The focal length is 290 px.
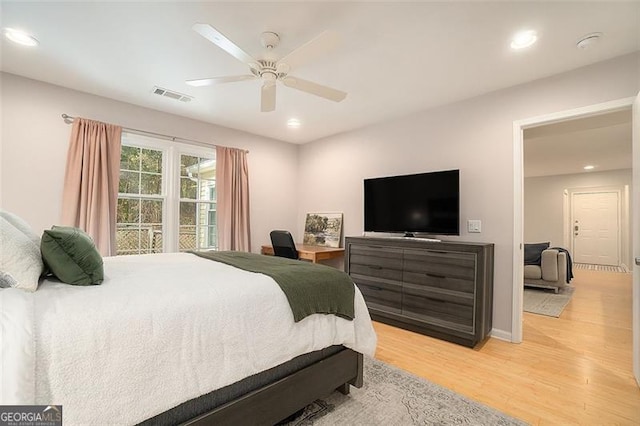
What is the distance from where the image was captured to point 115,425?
101cm

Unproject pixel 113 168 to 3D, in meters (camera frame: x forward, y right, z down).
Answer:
(3.30, -2.32, -0.50)

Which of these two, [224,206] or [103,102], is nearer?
[103,102]

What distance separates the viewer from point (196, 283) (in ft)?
4.86

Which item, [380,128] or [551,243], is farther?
[551,243]

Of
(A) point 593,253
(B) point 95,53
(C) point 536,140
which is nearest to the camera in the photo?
(B) point 95,53

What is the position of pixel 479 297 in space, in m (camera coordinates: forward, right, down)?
(2.77, 1.50, 0.79)

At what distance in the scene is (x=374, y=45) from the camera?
227cm

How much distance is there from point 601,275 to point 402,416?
7084 mm

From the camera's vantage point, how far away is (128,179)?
3570mm

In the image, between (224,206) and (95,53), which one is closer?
(95,53)

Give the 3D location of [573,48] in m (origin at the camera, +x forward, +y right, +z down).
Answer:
(2.26, 1.95, -1.26)

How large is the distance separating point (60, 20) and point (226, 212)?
2544 mm

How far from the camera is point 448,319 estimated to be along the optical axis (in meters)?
2.88

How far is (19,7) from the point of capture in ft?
6.22

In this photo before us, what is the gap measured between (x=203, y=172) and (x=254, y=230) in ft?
3.74

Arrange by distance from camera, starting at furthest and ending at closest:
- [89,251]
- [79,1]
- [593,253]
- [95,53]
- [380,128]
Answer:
[593,253], [380,128], [95,53], [79,1], [89,251]

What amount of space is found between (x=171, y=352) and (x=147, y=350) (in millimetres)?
90

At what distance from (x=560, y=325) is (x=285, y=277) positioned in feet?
11.4

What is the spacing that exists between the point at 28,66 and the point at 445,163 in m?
4.21

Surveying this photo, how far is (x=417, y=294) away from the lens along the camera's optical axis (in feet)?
10.2

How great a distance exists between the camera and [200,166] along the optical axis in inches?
164

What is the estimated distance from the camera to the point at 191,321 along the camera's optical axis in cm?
122
